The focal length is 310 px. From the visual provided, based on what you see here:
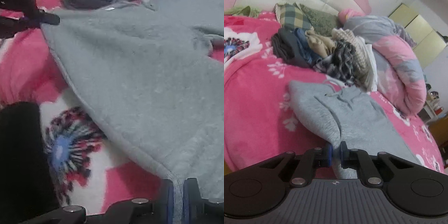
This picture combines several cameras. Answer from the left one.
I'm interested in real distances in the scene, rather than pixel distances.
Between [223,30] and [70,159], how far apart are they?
284 millimetres

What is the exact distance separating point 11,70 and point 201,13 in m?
0.391

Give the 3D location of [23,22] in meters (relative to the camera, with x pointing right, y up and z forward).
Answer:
(-0.132, 0.126, 0.427)

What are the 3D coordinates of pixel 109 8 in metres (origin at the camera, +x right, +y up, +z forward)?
(-0.012, 0.221, 0.648)

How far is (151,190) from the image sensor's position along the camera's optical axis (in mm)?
248

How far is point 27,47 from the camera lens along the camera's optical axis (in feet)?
2.143

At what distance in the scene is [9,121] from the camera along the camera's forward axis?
439 mm

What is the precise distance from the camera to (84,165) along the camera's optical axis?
31.4 cm

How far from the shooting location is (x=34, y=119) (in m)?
0.431

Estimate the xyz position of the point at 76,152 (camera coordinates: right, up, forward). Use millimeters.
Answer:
(-39, -43, 332)

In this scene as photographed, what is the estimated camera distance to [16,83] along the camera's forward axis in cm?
57.4

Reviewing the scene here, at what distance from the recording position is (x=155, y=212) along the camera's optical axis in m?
0.097

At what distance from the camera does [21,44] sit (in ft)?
2.240

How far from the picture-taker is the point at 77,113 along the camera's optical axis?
0.380m
